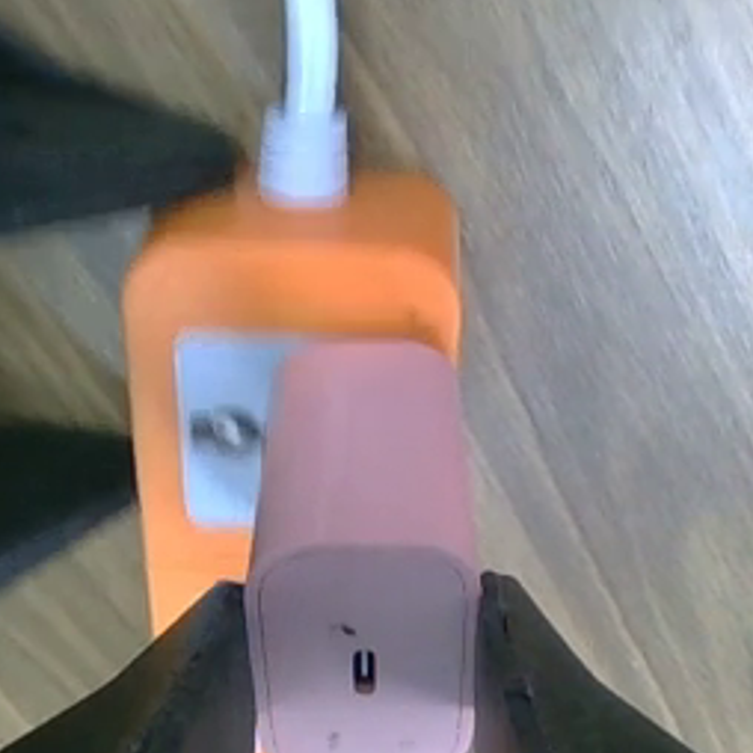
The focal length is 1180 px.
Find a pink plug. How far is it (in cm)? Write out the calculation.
Position in the image: (366, 579)
Endpoints: (253, 558), (475, 558)
Span in the image = 475 - 253 = 222 px
True span: about 2.6 cm
Distance from the camera = focal length * true span / span in the image = 1180 * 2.6 / 222 = 13.8 cm
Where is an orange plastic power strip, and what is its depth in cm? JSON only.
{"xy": [235, 265], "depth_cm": 16.6}
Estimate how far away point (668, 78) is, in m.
0.178
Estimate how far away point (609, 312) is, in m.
0.200
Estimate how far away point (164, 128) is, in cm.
16.8
